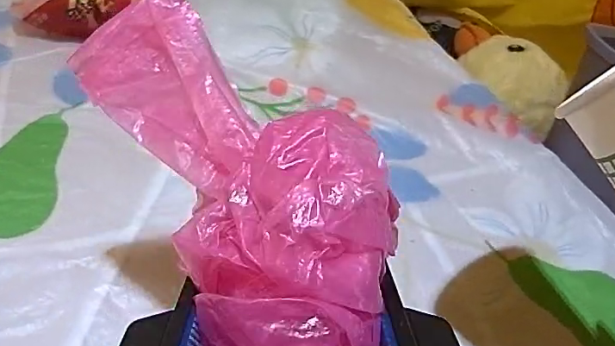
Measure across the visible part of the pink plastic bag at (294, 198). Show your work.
Physical span ≈ 4.7 cm
Edge pixels: (177, 251), (383, 159)
Span in pixels = √((383 − 177)² + (251 − 159)²) = 226 px
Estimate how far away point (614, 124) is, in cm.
11.4
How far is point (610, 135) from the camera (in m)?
0.12
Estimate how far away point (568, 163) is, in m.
0.31
